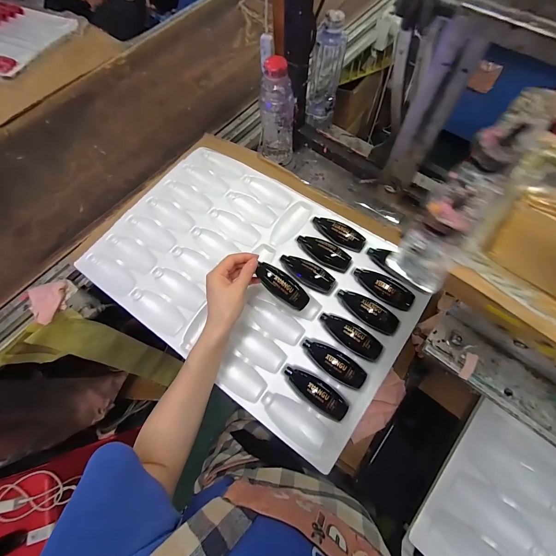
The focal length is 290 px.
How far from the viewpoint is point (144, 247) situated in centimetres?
54.3

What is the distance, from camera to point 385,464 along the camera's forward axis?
26.17 inches

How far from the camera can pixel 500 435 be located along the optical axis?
0.372 metres

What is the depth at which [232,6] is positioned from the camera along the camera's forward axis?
1004 mm

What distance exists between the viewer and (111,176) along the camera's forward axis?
0.713m

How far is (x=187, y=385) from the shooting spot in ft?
1.237

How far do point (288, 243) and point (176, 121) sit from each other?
0.496 metres

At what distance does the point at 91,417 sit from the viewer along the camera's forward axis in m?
0.956

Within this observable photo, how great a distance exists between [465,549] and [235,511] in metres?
0.294

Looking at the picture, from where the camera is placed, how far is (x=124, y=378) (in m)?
1.070

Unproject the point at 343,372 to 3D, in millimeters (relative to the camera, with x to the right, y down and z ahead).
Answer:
(95, 137, 423)

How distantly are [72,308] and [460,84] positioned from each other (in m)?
0.746

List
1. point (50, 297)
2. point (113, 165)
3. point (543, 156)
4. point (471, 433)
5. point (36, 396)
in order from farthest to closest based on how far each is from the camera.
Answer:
point (36, 396), point (113, 165), point (50, 297), point (471, 433), point (543, 156)

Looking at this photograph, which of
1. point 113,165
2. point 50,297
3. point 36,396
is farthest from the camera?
point 36,396

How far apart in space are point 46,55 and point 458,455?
139.3cm

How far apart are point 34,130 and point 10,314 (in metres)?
0.529

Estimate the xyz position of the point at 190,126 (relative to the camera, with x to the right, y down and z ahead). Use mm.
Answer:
(-229, -395, 761)

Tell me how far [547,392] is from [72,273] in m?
0.758

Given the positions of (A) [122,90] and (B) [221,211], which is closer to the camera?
(B) [221,211]

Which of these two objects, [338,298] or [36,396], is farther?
[36,396]

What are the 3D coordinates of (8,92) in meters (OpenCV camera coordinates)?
(-0.755, -0.518, 0.816)

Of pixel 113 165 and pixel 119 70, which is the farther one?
pixel 119 70

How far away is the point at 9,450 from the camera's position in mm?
758
